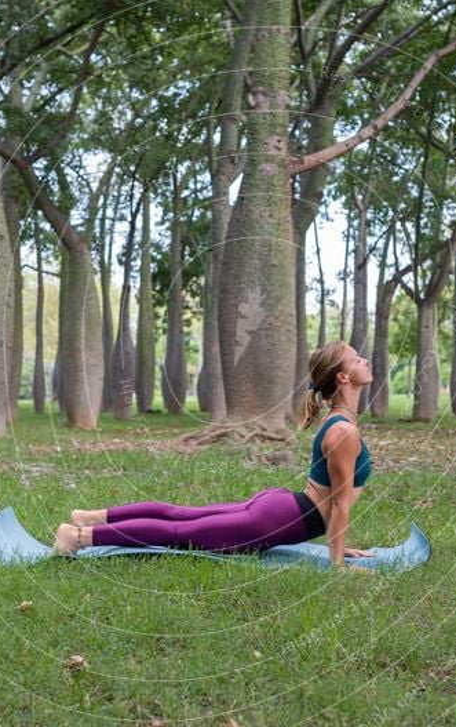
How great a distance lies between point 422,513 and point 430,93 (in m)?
22.1

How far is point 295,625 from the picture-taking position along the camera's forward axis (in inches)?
261

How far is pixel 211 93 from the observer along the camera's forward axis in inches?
1208

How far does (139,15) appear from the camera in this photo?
82.9 feet

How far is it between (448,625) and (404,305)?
57.9 metres

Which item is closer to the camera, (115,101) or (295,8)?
(295,8)

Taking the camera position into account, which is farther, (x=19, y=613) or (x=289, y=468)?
(x=289, y=468)

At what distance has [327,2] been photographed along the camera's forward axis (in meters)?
24.6

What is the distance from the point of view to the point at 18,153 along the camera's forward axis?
2515 centimetres

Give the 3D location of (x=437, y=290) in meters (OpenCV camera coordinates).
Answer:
(6.05, -2.11, 30.90)

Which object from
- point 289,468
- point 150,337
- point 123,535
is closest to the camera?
point 123,535

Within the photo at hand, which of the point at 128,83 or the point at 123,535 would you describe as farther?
the point at 128,83

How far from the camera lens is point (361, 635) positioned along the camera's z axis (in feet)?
20.9

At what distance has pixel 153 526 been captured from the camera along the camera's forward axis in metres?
8.25

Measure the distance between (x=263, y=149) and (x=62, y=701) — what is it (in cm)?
1151

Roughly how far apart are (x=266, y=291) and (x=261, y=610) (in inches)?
376

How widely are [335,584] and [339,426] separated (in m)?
1.11

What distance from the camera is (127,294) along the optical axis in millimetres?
25206

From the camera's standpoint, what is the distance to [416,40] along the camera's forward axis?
2690 cm

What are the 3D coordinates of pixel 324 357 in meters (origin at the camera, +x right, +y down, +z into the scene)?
(0.71, -0.04, 7.92)

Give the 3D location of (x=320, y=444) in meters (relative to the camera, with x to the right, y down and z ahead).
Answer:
(0.68, 0.60, 7.91)

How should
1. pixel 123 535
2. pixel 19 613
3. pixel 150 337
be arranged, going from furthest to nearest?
pixel 150 337, pixel 123 535, pixel 19 613

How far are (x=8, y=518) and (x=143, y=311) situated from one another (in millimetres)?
26569
